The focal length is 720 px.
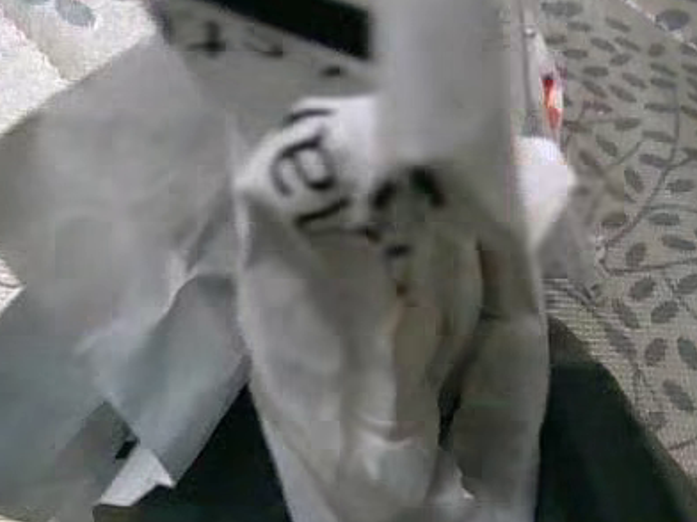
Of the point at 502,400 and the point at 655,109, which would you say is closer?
the point at 502,400

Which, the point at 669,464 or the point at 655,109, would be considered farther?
the point at 655,109

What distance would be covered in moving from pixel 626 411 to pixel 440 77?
44 millimetres

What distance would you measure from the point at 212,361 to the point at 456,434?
0.024m

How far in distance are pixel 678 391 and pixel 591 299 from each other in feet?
0.052

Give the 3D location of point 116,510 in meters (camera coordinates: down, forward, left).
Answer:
(0.027, 0.077, 0.025)

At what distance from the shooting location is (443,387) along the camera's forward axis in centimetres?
6.6

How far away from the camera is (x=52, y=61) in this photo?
11.5 cm

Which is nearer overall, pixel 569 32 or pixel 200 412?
pixel 200 412

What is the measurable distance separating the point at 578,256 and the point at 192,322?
58 millimetres

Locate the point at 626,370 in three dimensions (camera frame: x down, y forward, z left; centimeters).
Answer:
(1.4, 9.1, -3.5)

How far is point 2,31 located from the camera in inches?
4.63

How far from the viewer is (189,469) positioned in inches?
2.63

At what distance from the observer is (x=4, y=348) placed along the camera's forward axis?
0.228 ft

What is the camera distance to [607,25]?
0.136 m

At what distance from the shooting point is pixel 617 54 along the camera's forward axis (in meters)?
0.131

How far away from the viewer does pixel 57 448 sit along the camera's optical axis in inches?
2.89

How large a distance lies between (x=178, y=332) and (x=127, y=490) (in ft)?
0.069

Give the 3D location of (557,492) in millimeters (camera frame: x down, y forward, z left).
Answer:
(21, 66, -19)

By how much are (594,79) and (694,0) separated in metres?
0.035

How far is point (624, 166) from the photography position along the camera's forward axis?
0.115 m
